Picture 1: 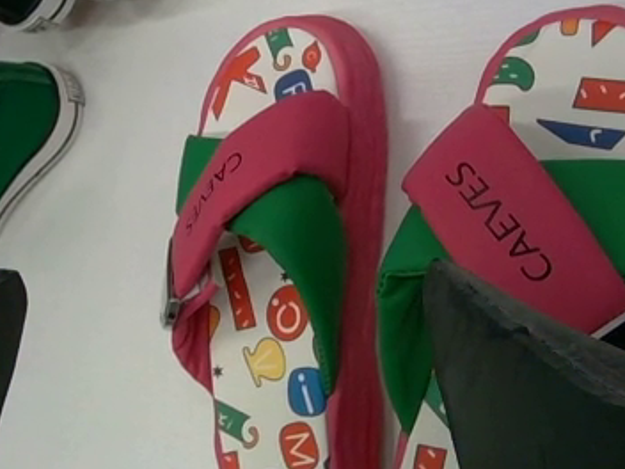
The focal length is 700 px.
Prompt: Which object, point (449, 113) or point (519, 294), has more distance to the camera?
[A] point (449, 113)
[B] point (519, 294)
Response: A

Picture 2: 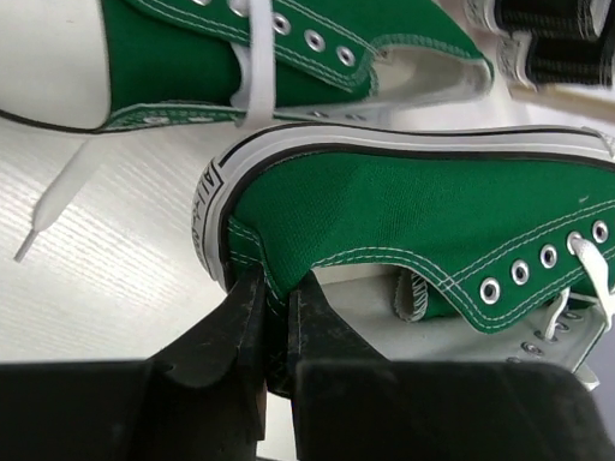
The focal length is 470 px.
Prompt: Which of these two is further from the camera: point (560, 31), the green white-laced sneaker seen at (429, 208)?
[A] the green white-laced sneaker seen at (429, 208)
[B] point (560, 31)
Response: B

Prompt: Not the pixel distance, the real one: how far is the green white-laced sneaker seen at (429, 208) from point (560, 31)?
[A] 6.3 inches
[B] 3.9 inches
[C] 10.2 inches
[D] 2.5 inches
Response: A

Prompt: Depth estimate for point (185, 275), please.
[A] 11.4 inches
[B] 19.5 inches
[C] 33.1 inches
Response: A

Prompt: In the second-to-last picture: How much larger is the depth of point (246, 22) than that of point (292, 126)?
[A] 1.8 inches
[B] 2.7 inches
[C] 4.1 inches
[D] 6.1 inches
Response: C

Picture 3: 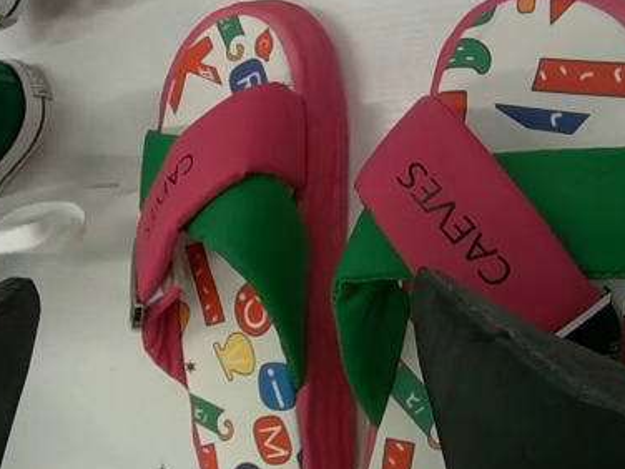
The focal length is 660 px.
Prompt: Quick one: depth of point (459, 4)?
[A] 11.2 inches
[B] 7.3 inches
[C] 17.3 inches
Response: A

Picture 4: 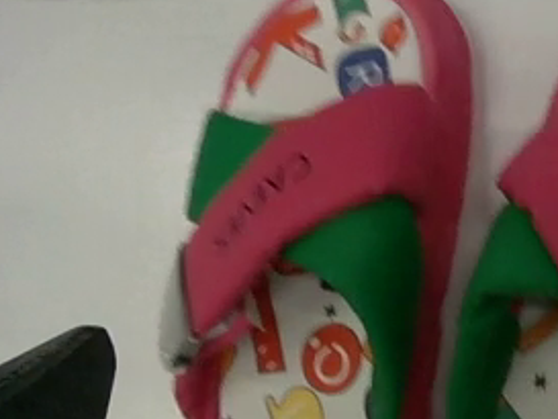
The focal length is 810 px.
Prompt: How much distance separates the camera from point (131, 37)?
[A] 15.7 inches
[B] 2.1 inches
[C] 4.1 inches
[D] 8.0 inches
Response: A

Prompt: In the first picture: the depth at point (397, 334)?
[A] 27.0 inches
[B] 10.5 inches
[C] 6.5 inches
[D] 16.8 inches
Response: B

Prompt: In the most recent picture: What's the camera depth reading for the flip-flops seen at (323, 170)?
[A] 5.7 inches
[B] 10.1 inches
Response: B

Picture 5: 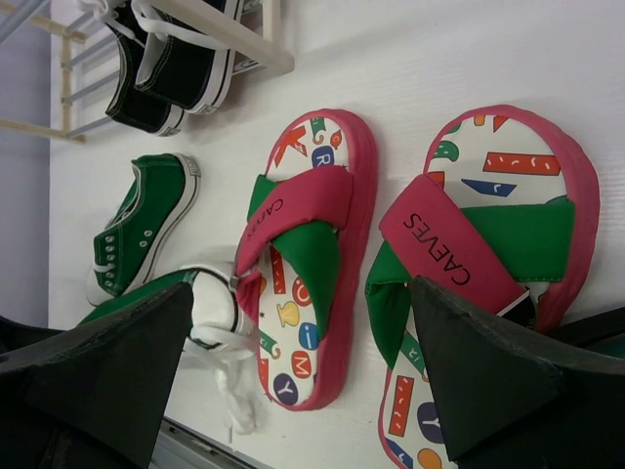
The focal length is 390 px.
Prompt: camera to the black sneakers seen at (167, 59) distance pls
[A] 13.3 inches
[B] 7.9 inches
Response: A

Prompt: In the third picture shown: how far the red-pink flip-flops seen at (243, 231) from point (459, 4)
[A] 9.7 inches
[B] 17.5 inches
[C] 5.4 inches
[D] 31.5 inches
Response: C

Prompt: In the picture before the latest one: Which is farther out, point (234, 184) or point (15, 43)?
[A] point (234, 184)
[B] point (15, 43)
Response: B

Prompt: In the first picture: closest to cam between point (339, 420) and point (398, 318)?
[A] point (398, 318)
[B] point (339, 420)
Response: A

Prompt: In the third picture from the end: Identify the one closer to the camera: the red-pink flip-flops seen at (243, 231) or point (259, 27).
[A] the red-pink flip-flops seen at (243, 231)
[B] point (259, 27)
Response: A

